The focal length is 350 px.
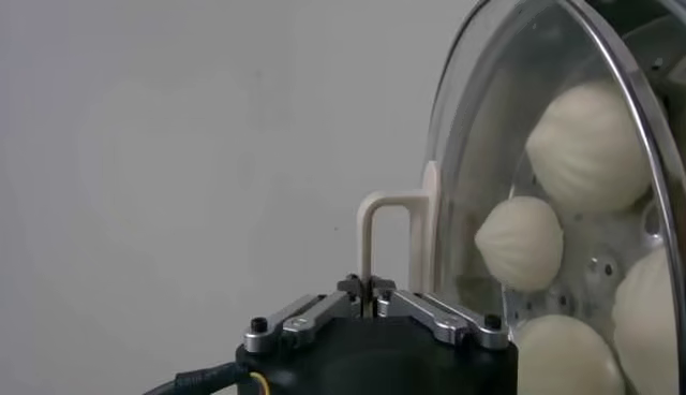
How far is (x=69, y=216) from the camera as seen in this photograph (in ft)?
1.856

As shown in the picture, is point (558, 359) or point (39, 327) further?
point (39, 327)

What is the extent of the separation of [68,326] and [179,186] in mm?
311

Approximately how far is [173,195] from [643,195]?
573 mm

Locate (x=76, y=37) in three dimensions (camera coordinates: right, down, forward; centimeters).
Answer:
(-41.4, -25.1, 53.5)

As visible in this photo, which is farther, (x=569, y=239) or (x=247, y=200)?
(x=247, y=200)

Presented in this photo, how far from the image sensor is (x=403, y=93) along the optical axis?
53.3cm

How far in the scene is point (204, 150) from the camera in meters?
0.549

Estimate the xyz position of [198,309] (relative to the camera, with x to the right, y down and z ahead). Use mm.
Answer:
(-244, 179, 579)

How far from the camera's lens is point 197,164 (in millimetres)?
552

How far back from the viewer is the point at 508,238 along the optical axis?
274 millimetres

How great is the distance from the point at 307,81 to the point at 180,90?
0.197m

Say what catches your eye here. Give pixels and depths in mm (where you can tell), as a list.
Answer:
- steamed baozi (584, 145): 207 mm
- glass lid (482, 172)

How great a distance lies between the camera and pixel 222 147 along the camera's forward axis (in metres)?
0.547

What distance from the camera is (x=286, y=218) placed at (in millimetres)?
558

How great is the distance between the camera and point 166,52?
0.535 m

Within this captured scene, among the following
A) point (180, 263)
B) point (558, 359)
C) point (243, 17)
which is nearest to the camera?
point (558, 359)

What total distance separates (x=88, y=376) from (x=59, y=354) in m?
0.060
